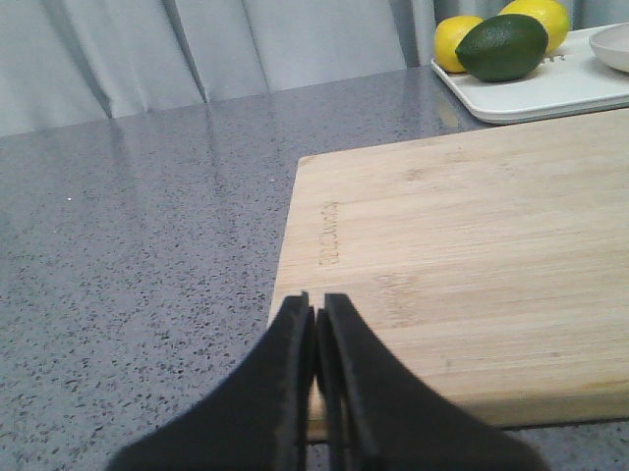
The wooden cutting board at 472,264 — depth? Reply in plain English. It's roughly 8.5 inches from the lens.
